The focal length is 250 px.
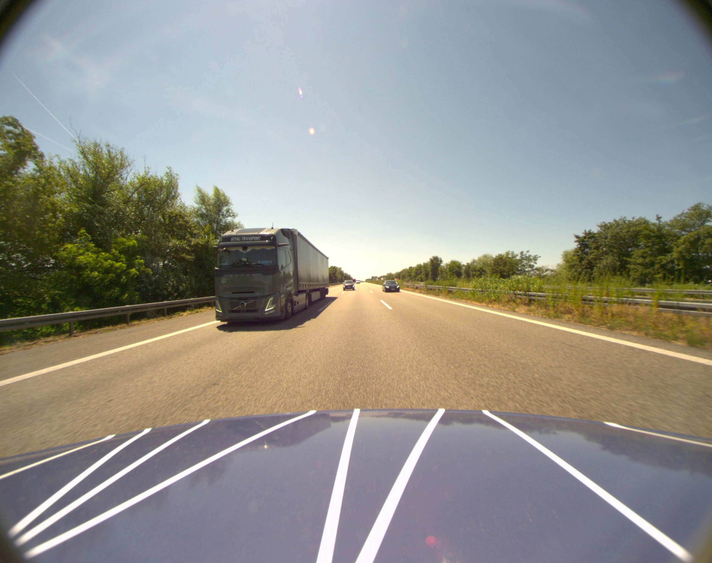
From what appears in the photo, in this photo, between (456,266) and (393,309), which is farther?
(456,266)

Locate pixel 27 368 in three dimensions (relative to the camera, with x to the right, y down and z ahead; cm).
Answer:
(-713, 182, 541)

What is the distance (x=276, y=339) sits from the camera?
24.1ft

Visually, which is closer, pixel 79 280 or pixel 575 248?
pixel 79 280

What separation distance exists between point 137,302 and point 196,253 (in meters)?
8.63

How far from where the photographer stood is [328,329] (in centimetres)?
856

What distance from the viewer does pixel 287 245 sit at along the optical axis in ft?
35.3

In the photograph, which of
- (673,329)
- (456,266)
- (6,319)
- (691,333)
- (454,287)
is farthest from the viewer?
(456,266)

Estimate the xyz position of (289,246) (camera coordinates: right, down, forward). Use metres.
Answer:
(-3.02, -1.67, 11.13)

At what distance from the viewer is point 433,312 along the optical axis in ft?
39.2

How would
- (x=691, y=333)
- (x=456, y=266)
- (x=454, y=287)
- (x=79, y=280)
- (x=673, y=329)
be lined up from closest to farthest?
(x=691, y=333) → (x=673, y=329) → (x=79, y=280) → (x=454, y=287) → (x=456, y=266)

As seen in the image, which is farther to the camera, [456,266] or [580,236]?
[456,266]

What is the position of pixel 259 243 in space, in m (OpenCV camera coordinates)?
(-3.64, -1.50, 9.30)

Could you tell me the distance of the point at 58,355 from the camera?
21.0 ft

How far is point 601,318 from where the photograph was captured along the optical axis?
7.74m

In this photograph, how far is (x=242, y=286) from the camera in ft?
29.5

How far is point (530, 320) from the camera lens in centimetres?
918

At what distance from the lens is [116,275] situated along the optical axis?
37.5 ft

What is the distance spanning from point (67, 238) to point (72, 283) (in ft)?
12.3

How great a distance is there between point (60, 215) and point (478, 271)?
7067 centimetres

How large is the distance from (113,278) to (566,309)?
18472 mm

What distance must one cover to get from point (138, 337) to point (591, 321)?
14.8 metres

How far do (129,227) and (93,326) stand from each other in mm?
7015
